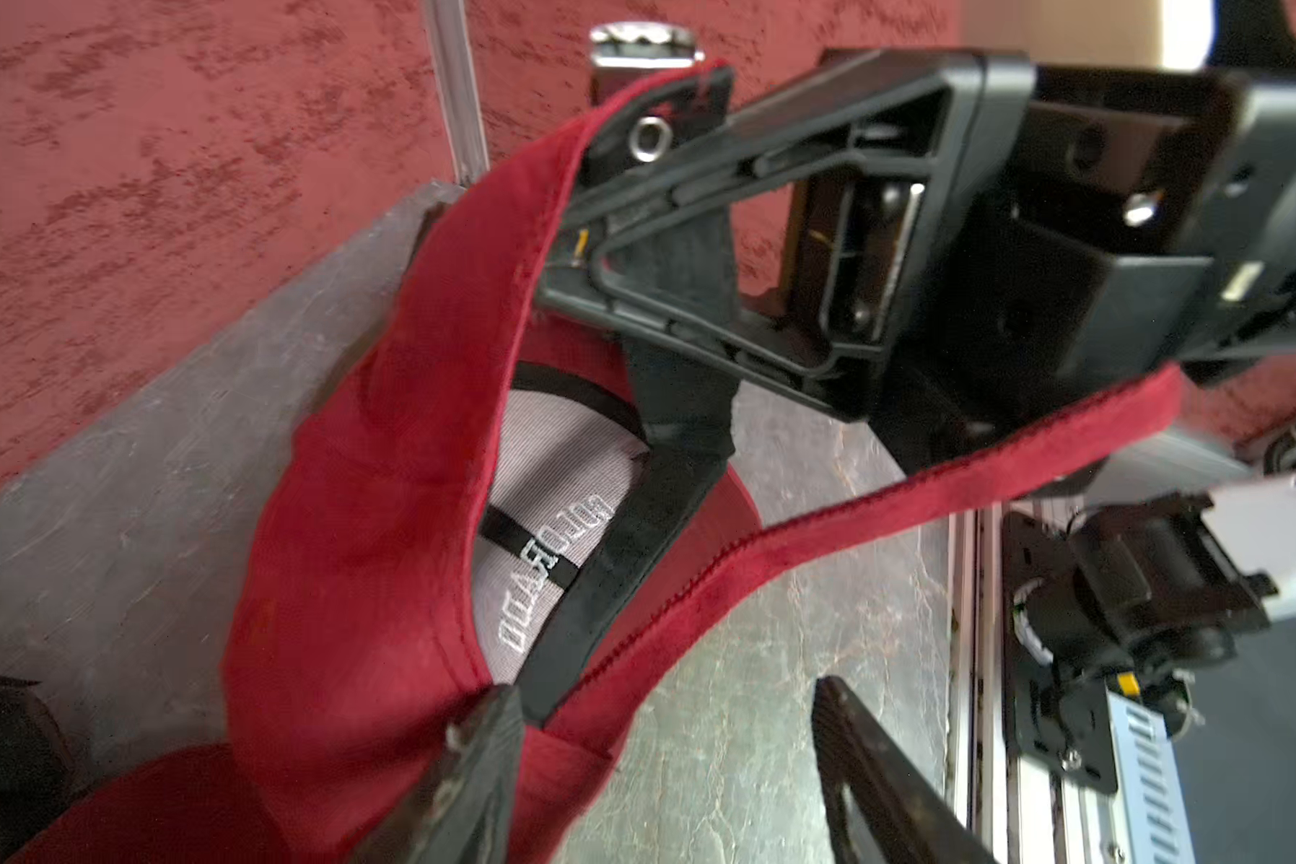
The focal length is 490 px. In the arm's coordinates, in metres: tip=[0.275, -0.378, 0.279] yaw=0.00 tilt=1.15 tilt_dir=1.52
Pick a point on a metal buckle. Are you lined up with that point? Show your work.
Metal buckle: pixel (644, 52)
Going straight down, the gripper lands at: (620, 803)
Error right in the picture ≈ -0.012 m, ignoring height (the point only appears right of the landing spot because of the viewpoint)
Error up in the picture ≈ 0.081 m
Picture right, in the arm's axes = (cos(yaw), sin(yaw)) = (cos(0.00), sin(0.00)) = (1.000, 0.000)
Picture up, in the arm's axes = (-sin(yaw), cos(yaw)) = (0.000, 1.000)
Move = error right * picture right + error up * picture up = -0.012 * (1.000, 0.000) + 0.081 * (0.000, 1.000) = (-0.012, 0.081) m
Target = tip + move = (0.275, -0.378) + (-0.012, 0.081) = (0.263, -0.297) m
Length of the move = sqrt((-0.012)^2 + 0.081^2) = 0.082 m
Lined up (within 0.02 m)? 0.082 >= 0.02, so no
